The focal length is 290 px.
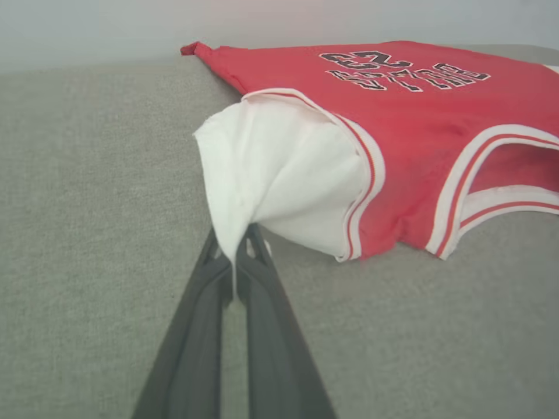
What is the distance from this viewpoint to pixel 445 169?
0.21 m

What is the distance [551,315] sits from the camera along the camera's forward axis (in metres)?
0.21

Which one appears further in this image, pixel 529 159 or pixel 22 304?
pixel 529 159

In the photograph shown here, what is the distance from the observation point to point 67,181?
196 millimetres

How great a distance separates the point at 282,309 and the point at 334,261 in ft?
0.44

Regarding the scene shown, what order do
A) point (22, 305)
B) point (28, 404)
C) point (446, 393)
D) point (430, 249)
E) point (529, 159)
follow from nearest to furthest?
1. point (28, 404)
2. point (22, 305)
3. point (446, 393)
4. point (430, 249)
5. point (529, 159)

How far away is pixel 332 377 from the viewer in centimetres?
16.3

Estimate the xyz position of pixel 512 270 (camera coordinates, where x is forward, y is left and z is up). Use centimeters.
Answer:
(21.9, -16.7, -4.4)

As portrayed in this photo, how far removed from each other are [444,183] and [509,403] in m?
0.14

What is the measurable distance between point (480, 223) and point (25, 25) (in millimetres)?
613

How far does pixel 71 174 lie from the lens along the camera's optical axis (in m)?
0.20

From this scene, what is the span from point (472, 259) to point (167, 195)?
0.23m

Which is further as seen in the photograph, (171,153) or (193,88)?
(193,88)

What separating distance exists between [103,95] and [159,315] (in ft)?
0.74

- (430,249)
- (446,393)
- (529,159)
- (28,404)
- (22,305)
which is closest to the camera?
(28,404)

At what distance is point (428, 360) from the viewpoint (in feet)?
0.58

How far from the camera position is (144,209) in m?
0.19

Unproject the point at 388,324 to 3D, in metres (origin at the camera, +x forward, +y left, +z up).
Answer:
(0.183, -0.066, -0.070)

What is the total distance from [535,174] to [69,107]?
42.4 centimetres

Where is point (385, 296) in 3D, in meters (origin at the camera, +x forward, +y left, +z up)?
(0.192, -0.068, -0.056)

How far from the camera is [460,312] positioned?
19.6cm

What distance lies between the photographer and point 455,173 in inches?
8.28

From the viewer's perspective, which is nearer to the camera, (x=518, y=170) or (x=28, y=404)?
(x=28, y=404)
